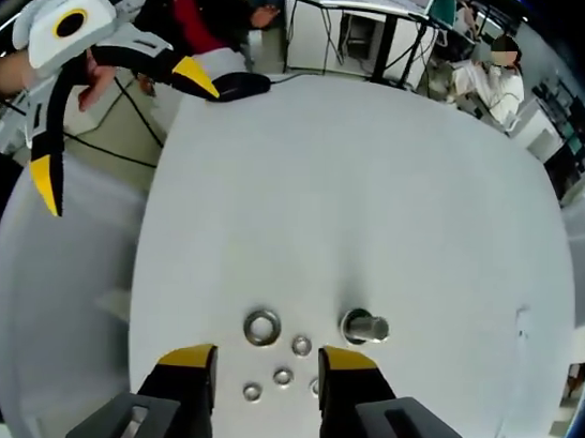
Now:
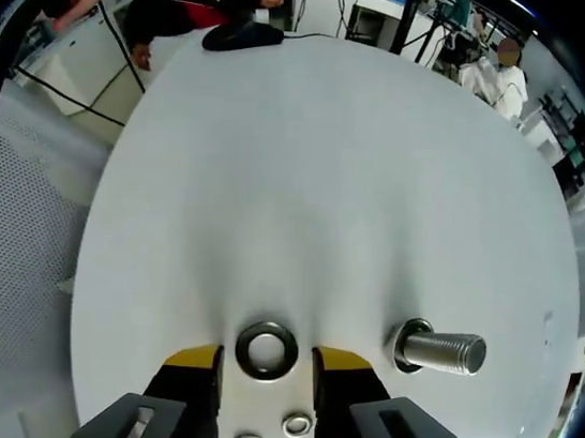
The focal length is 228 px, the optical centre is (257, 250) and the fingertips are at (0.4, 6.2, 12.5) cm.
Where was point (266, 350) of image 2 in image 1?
[261, 327]
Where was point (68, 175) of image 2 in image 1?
[114, 216]
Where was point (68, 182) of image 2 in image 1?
[114, 221]
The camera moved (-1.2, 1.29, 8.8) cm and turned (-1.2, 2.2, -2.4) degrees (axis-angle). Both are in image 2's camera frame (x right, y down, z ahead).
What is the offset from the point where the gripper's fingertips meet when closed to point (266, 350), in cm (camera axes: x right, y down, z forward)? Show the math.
Match in image 1: (261, 327)
Lens distortion: too large to triangulate
Depth by eye ≈ 11.9 cm
Right of the camera ≈ 0.5 cm
Down from the camera ≈ 5.6 cm
From the fingertips = (right, down, depth) − fingertips = (0.5, 5.6, 11.9) − (0.4, 6.2, 12.5) = (0.1, -0.6, -0.6) cm
Would the fingertips close on that exact spot? yes
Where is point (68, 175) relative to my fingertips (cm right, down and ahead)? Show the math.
Match in image 1: (114, 216)
Lens distortion: too large to triangulate
Depth by eye ≈ 14.8 cm
Right of the camera ≈ -17.6 cm
Down from the camera ≈ -7.0 cm
From the fingertips = (right, down, depth) − fingertips = (-17.6, -7.0, 14.8) − (0.4, 6.2, 12.5) = (-18.0, -13.2, 2.3) cm
Would the fingertips close on that exact spot? no
